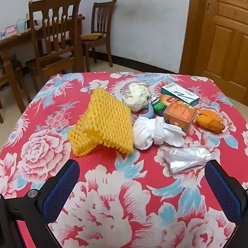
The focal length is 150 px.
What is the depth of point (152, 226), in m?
0.149
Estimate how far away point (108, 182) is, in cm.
19.4
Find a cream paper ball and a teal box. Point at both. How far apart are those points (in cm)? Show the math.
Cream paper ball: at (137, 96), depth: about 29.7 cm
Teal box: at (179, 94), depth: about 35.7 cm
Difference in the image plane: about 10.2 cm
Depth difference = 35.7 - 29.7 = 6.0 cm
Straight-line distance = sqrt(difference in the image plane^2 + depth difference^2) = sqrt(10.2^2 + 6.0^2) = 11.8 cm
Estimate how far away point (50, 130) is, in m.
0.259
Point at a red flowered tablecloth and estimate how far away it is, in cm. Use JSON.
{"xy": [122, 194], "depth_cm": 18.3}
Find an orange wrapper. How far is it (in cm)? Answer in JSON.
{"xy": [210, 121], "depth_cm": 27.2}
